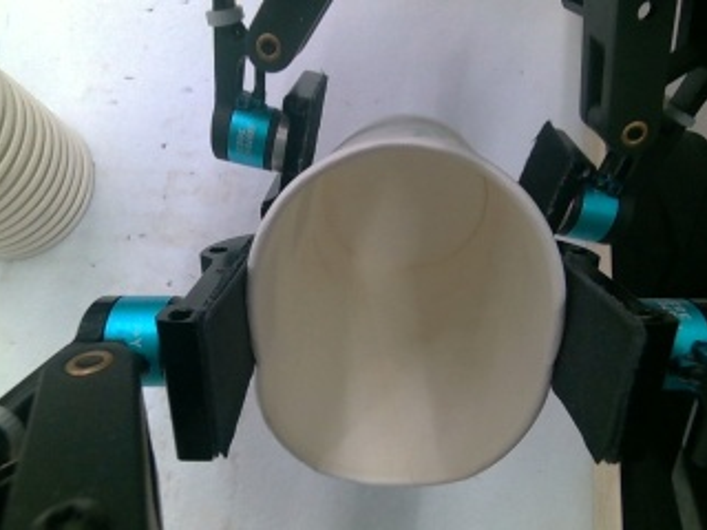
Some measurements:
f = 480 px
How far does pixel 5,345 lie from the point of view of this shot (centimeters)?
21.1
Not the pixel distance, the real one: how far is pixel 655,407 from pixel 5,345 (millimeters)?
244
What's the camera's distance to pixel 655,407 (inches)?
2.8
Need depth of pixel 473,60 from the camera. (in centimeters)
23.6
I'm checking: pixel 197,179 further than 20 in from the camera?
No.
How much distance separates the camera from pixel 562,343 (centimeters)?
8.9
